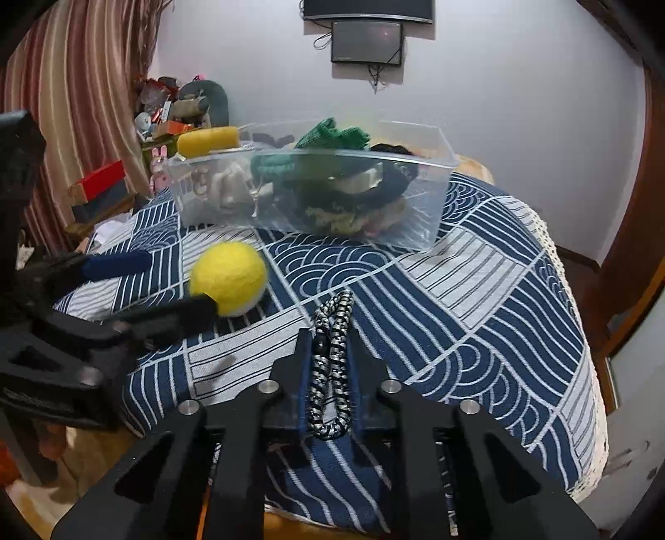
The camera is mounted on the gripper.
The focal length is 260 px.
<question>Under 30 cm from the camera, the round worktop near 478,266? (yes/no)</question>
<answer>Yes</answer>
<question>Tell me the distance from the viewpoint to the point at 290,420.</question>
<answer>6.7 cm</answer>
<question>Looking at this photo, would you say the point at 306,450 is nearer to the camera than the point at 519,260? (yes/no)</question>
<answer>Yes</answer>
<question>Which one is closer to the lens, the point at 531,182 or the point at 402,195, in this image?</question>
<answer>The point at 402,195</answer>
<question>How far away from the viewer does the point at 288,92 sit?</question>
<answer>129.9 cm</answer>
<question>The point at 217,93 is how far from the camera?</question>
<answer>129.1 cm</answer>
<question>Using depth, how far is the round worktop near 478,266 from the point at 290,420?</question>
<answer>15.8 cm</answer>
